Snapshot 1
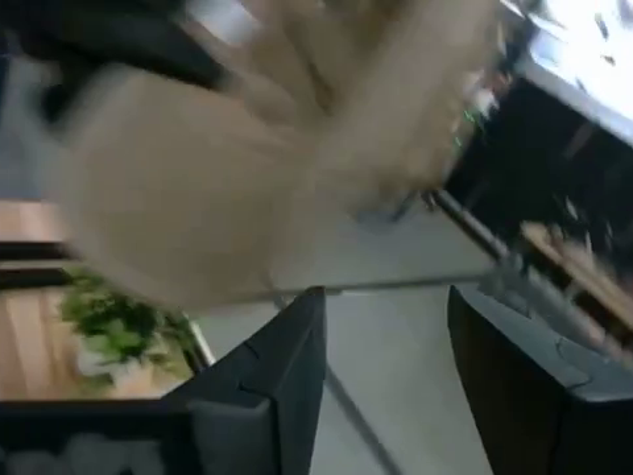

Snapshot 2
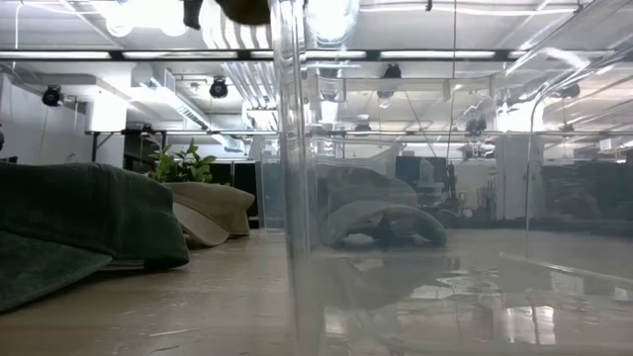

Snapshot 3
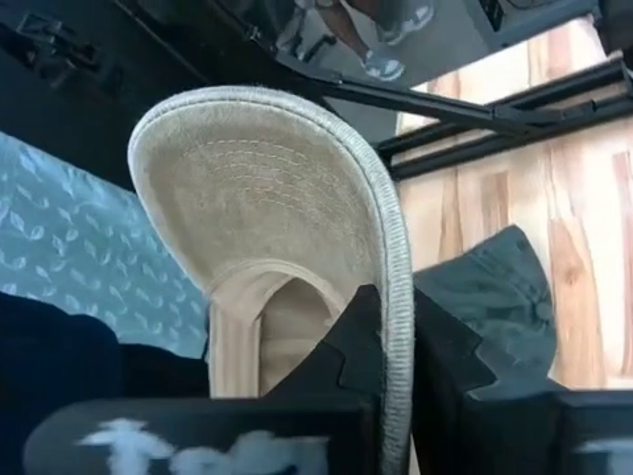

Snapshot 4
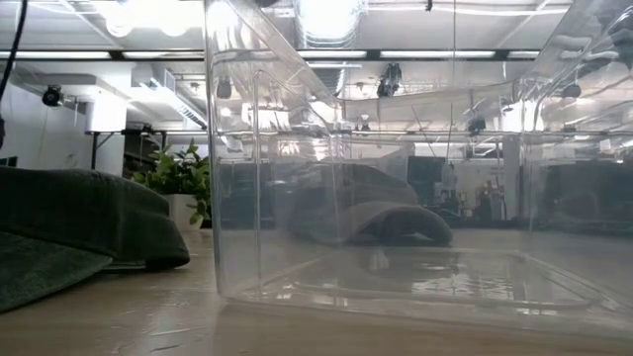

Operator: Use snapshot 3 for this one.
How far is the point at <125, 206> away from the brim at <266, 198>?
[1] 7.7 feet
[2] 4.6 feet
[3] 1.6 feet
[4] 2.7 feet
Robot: 1
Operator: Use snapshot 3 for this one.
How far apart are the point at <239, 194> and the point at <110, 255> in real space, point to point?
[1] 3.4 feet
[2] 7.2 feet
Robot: 2
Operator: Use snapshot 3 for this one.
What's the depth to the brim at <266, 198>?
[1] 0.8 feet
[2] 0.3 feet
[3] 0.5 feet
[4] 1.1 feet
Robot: 3
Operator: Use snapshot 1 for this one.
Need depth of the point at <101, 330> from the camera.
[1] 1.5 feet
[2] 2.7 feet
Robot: 1
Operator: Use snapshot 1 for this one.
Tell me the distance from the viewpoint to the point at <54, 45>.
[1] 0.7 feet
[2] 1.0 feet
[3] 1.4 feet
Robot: 1
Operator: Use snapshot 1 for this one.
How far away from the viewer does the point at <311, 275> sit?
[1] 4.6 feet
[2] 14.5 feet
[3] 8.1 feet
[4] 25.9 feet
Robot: 3
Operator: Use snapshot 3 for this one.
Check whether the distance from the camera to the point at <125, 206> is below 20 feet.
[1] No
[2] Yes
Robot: 2
